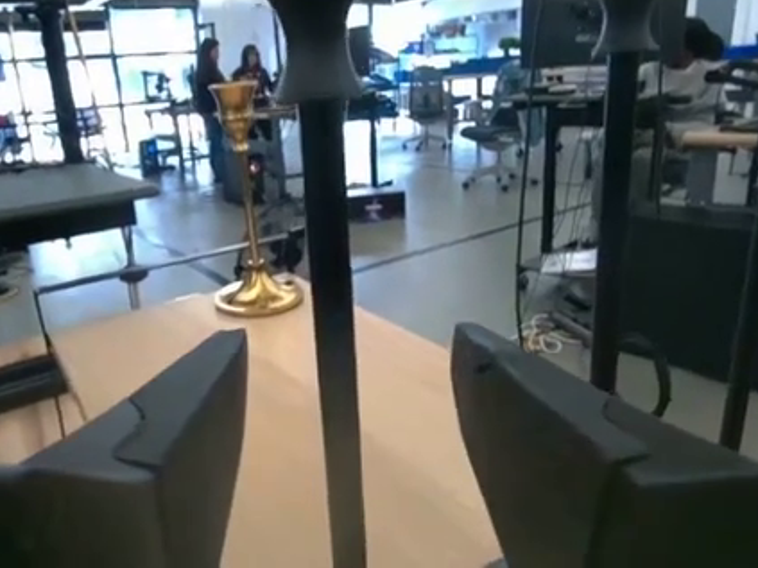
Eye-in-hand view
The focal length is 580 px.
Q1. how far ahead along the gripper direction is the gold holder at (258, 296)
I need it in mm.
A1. Approximately 291 mm.

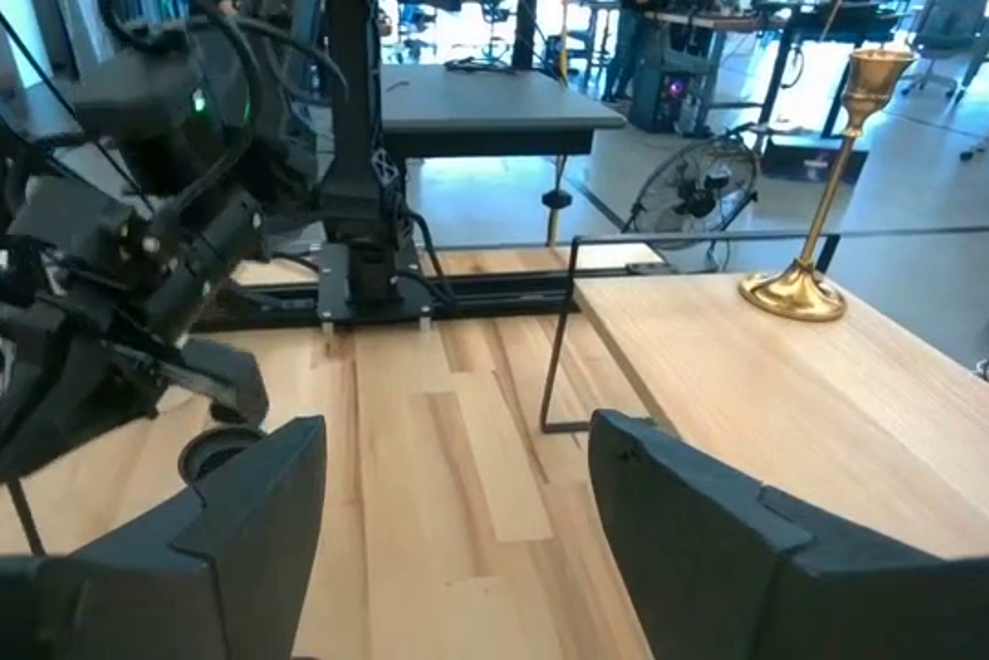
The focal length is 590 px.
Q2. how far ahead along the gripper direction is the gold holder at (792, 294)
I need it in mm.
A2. Approximately 293 mm.

